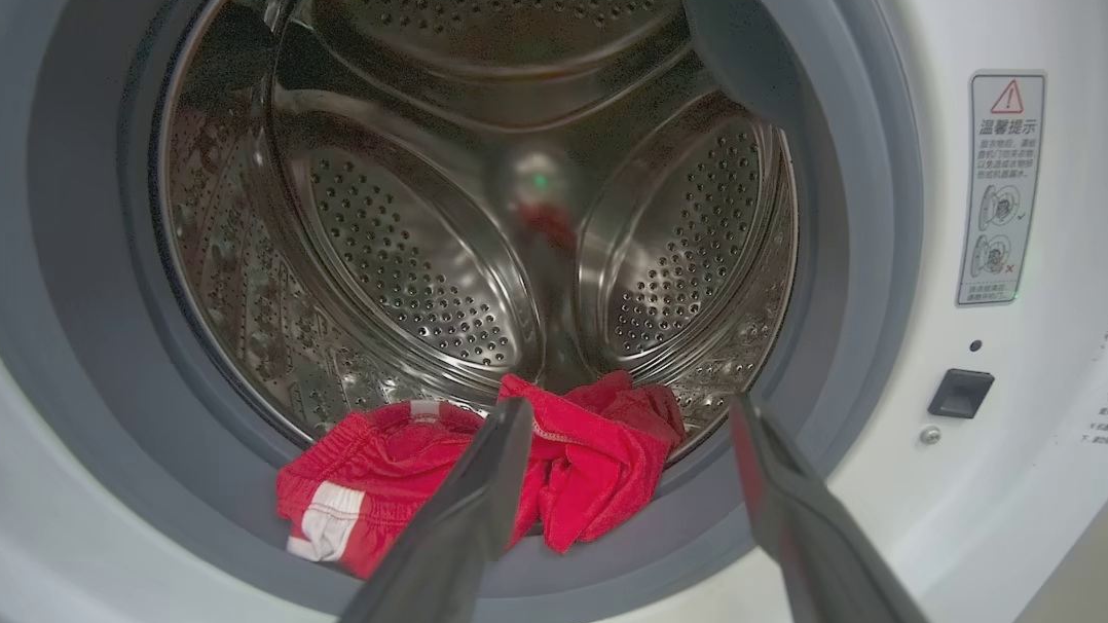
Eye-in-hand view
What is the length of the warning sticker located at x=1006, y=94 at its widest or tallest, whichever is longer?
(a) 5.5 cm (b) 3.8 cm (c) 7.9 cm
c
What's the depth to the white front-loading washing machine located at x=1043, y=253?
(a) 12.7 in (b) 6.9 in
b
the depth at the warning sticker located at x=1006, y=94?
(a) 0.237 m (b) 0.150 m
b
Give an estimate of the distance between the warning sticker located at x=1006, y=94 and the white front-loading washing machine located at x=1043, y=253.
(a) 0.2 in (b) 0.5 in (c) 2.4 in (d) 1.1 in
c
